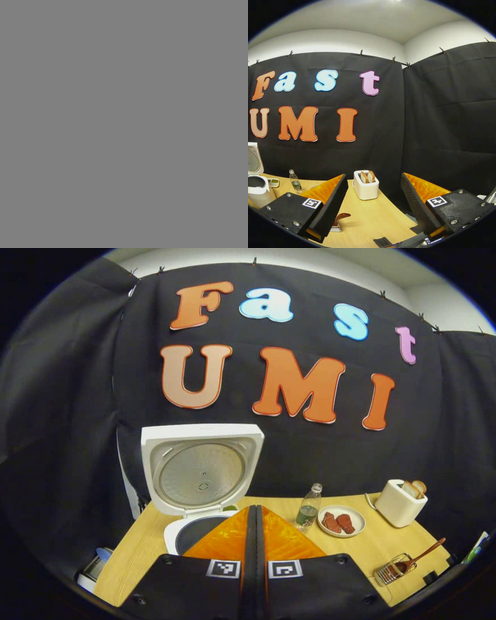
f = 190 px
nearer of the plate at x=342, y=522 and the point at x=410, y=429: plate at x=342, y=522
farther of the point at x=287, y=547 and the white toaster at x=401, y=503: white toaster at x=401, y=503
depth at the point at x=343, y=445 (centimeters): 69.6
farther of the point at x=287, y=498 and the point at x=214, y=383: point at x=287, y=498
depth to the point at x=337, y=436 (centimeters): 68.6
